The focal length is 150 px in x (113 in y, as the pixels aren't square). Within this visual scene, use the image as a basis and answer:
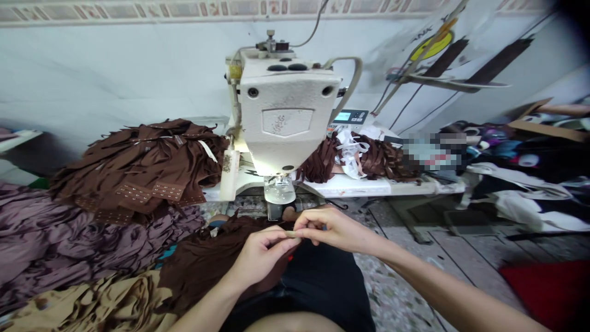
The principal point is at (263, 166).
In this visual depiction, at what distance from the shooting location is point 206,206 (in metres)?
1.21

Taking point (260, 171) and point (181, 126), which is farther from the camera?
point (181, 126)

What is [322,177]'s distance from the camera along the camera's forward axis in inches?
18.19

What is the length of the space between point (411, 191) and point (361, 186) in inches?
6.30

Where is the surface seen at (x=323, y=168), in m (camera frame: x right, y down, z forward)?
(0.197, 0.008, 0.479)

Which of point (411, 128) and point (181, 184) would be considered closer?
point (181, 184)

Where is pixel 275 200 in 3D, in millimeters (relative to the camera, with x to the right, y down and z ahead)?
(24, 92, 292)

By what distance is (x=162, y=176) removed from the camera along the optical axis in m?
0.37

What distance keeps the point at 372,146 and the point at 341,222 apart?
0.44m

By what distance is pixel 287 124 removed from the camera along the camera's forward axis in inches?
5.63

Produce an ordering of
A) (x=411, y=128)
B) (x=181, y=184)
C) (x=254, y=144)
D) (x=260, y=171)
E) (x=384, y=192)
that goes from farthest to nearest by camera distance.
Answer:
(x=411, y=128)
(x=384, y=192)
(x=181, y=184)
(x=260, y=171)
(x=254, y=144)

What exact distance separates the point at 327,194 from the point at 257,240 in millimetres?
301

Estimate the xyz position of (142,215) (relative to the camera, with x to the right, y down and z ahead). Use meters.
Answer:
(-0.318, 0.170, 0.379)

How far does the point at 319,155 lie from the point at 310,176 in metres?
0.10

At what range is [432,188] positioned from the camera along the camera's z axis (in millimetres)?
470

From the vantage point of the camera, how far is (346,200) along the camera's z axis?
1.18 meters

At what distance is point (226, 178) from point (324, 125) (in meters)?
0.14

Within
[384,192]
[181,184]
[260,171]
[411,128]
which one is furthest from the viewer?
[411,128]

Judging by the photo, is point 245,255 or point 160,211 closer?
point 245,255

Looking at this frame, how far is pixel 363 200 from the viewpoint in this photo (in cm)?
100.0

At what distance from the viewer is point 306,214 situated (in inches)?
10.51

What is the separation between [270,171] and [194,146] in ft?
1.11

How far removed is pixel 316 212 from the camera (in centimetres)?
26.2
